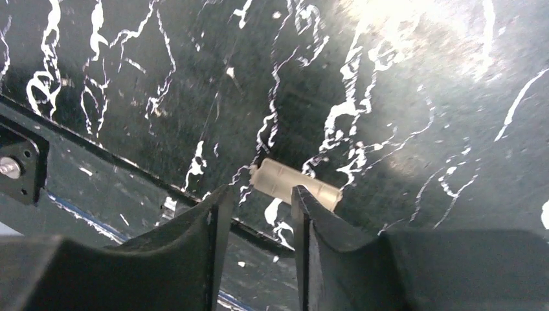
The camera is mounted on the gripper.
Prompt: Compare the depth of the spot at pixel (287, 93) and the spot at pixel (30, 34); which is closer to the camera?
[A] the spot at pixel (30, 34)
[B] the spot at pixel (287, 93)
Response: B

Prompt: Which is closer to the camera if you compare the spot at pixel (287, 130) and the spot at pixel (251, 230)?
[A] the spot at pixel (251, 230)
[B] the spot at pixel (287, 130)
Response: B

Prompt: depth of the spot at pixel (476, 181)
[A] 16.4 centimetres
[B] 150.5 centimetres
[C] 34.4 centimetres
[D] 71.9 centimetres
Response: A

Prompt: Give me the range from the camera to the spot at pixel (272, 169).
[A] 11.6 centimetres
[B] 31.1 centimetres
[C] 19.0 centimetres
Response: C

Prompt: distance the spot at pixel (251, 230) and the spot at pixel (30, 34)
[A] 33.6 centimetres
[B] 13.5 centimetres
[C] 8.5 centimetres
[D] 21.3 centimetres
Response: D

